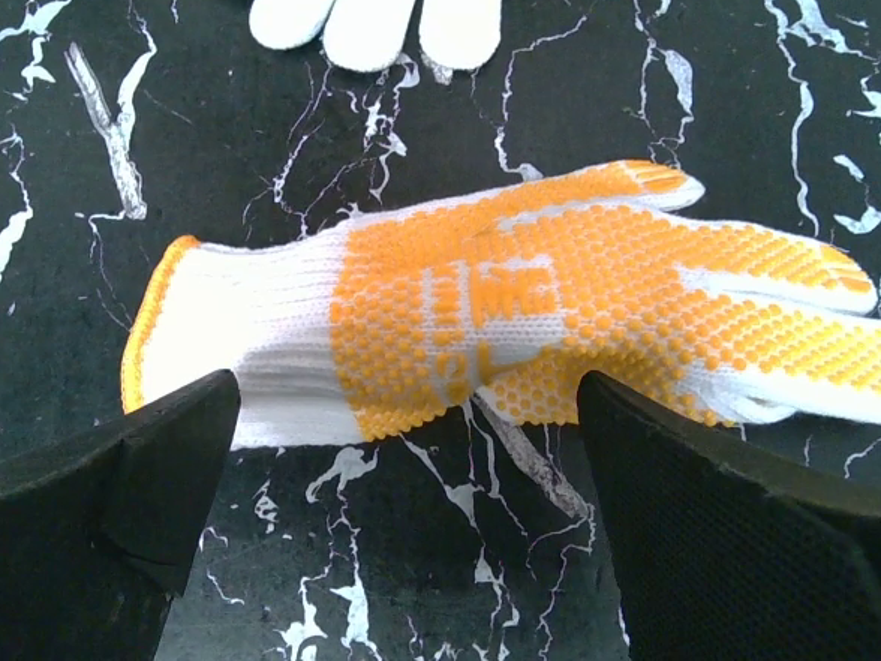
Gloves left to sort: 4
From the tips of the fingers, how far forward along the approach axis is the point at x=537, y=302? Tell me briefly.
1 cm forward.
How far is the point at x=537, y=302 laterally from where the fingertips are? Tell me briefly.
My estimate is 3 cm right.
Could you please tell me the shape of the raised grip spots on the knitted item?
They are mostly small, rounded dots.
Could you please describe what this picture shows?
A white knit work glove with orange grip dots lies on a black, white-veined marble-look surface between two dark gripper fingers, with part of another white item at the top edge.
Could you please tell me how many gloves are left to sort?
4 gloves
